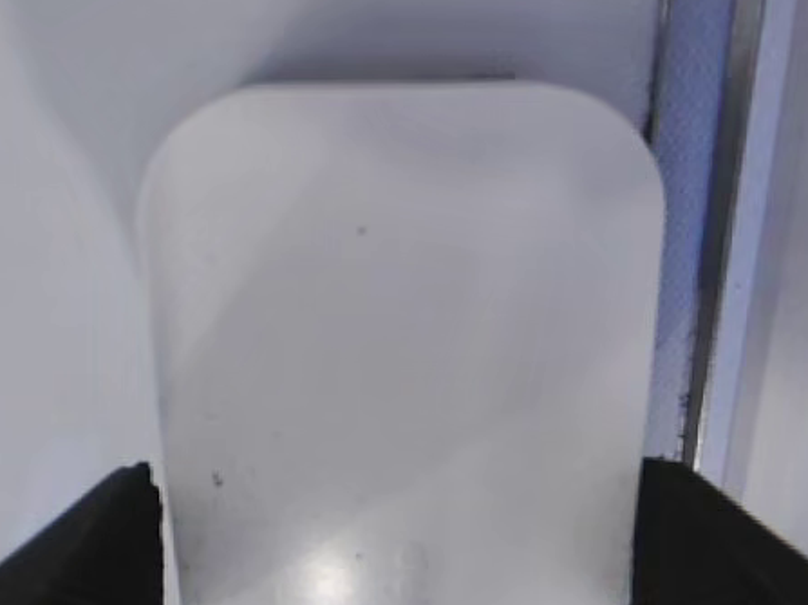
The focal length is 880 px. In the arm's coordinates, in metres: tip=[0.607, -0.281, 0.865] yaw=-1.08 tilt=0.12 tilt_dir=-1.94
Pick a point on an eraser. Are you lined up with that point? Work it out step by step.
Eraser: at (400, 349)
Where the gripper would land: (395, 519)
Offset right in the picture: about 0.001 m
Offset up in the picture: about 0.025 m
Picture right, in the arm's axes = (cos(yaw), sin(yaw)) = (cos(-1.08), sin(-1.08)) = (0.471, -0.882)
Picture up, in the arm's axes = (-sin(yaw), cos(yaw)) = (0.882, 0.471)
Move = offset right * picture right + offset up * picture up = 0.001 * (0.471, -0.882) + 0.025 * (0.882, 0.471) = (0.023, 0.011) m
Target = tip + move = (0.607, -0.281) + (0.023, 0.011) = (0.630, -0.270) m
Length of the move = sqrt(0.023^2 + 0.011^2) = 0.025 m
Lined up (within 0.02 m)? 0.025 >= 0.02, so no
